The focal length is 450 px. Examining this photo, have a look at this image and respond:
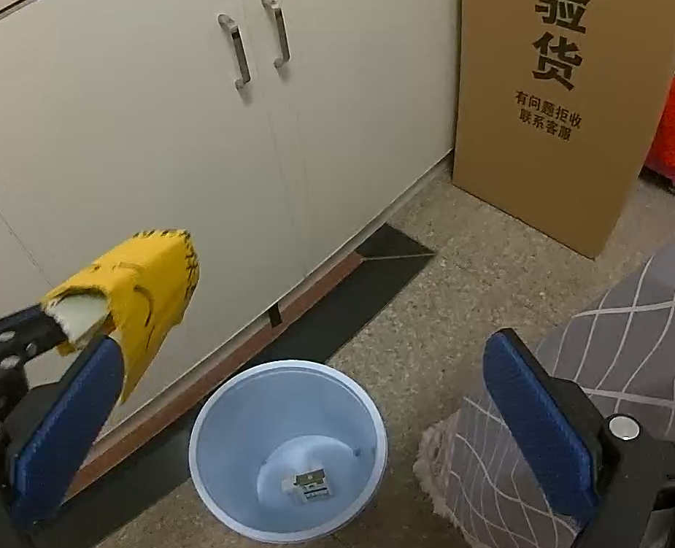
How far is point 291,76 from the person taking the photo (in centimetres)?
59.5

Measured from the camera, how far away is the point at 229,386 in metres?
0.579

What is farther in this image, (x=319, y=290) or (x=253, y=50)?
(x=319, y=290)

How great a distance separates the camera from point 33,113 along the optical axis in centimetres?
35.9

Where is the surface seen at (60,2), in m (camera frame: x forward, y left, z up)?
(0.313, 0.267, 0.254)

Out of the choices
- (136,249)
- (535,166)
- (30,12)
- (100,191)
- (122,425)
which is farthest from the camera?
(535,166)

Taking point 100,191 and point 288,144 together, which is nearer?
point 100,191

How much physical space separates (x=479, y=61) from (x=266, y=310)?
67.1 centimetres

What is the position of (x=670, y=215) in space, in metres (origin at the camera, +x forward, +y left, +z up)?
(0.989, -0.925, 0.120)

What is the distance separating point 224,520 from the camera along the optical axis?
0.461 meters

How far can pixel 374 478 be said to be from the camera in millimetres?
497

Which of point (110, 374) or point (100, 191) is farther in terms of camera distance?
point (100, 191)

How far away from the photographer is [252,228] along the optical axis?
71.5 centimetres

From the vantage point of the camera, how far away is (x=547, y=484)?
8.1 cm

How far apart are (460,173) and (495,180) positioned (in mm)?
108

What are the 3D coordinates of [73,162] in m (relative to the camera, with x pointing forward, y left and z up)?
(0.426, 0.292, 0.116)

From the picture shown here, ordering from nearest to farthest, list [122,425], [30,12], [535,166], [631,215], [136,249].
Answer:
[136,249] → [30,12] → [122,425] → [535,166] → [631,215]

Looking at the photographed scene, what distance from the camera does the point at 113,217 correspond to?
508 millimetres

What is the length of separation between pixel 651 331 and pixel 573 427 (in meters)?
0.088

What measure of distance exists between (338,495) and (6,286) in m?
0.560

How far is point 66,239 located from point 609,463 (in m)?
0.555

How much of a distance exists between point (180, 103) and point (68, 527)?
0.818 metres

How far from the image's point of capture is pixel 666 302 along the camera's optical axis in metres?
0.130
